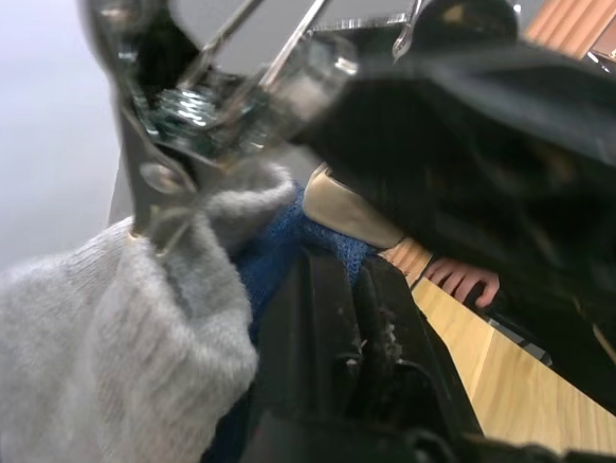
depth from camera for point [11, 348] 9 centimetres
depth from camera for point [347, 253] 8 centimetres
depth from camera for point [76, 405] 8 centimetres
